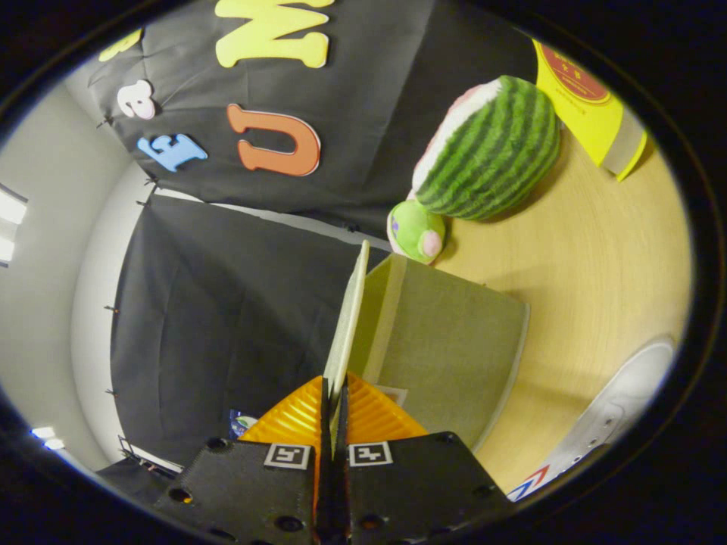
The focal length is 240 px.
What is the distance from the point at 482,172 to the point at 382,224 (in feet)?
2.291

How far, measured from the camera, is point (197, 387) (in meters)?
0.795

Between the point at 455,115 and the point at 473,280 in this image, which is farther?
the point at 473,280

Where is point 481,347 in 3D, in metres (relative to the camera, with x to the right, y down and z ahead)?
(0.103, 0.072, 0.181)

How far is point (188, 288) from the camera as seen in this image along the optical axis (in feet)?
2.944

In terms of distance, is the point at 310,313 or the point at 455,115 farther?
the point at 310,313

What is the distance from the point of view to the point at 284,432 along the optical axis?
0.239 ft

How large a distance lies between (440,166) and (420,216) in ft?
0.601

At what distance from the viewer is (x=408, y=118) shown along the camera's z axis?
441 mm

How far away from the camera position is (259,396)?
0.861m

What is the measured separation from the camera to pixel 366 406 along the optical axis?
0.318ft

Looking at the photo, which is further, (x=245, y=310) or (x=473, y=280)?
(x=245, y=310)

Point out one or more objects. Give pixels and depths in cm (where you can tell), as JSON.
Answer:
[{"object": "watermelon-shaped plush", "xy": [492, 151], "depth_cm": 21.5}, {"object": "yellow container", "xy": [587, 106]}, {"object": "small green plush", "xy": [416, 231], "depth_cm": 43.8}, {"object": "white shoe", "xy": [613, 412]}, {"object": "grey-green fabric storage box", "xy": [447, 356], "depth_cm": 16.6}, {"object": "wooden table", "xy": [598, 242]}]

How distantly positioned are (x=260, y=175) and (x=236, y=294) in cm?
57.8

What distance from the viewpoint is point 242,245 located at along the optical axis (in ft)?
3.222

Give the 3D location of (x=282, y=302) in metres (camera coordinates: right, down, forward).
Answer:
(-0.331, 0.142, 0.964)

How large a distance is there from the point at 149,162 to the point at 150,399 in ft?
4.563

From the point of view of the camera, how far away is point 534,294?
226 mm
